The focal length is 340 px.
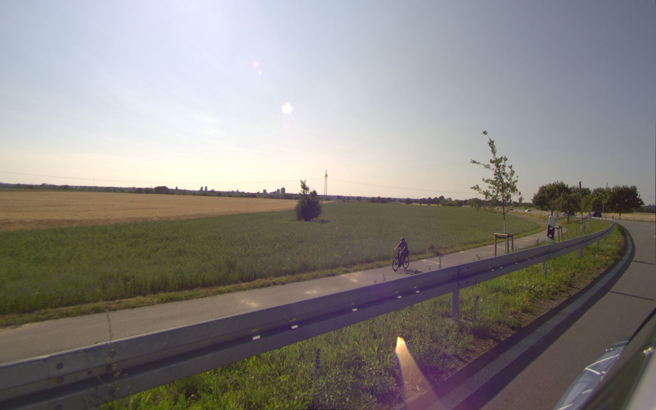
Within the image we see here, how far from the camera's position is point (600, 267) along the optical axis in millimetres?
8796

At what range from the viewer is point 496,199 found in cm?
1477

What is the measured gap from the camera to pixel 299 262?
54.5 ft

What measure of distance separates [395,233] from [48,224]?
32.4 meters

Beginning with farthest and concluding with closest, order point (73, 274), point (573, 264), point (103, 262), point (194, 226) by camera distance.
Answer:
1. point (194, 226)
2. point (103, 262)
3. point (73, 274)
4. point (573, 264)

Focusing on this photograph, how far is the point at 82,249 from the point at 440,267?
63.7ft

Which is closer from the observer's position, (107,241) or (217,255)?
(217,255)

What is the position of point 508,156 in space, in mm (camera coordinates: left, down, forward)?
(-7900, -1802, 14452)

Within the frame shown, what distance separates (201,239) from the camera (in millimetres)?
24402

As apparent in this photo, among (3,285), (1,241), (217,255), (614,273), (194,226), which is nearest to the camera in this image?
(614,273)

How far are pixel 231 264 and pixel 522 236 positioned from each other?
40.7m

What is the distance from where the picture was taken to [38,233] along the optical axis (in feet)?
75.9

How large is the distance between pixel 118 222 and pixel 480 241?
37065mm

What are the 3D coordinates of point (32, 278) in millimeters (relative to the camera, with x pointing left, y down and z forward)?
(9492, 2442, 11075)

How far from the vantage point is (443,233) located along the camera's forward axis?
3964cm

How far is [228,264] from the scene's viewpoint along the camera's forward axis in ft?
47.8

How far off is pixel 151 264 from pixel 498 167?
15963 millimetres

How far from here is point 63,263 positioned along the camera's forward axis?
14.1 m

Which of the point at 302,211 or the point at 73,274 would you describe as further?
the point at 302,211

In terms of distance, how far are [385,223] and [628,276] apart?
43.8m

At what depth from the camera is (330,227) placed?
42.4 metres

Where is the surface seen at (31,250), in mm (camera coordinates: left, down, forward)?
(14611, 2361, 16974)
